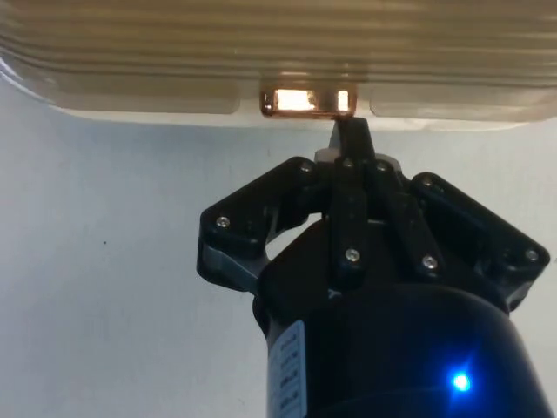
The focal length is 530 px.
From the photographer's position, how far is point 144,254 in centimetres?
49.5

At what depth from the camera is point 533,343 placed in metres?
0.546

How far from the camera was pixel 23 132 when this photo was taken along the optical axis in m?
0.447

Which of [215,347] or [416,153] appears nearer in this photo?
[416,153]

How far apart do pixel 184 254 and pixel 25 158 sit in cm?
15.8

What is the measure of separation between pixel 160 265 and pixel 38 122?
162 mm

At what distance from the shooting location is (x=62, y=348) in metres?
0.535

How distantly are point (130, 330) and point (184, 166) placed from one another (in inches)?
7.17

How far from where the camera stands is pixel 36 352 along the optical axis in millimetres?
536

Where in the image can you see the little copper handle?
(305, 101)

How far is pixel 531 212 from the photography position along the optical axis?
486 mm

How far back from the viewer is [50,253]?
1.616 feet

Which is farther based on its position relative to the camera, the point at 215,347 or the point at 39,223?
the point at 215,347

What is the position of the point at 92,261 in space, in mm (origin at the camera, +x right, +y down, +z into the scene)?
(-175, 40, 497)

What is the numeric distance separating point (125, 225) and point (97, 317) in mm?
106

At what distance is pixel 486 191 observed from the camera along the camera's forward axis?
1.566 ft

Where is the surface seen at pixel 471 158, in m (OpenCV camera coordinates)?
(0.167, -0.053, 0.464)
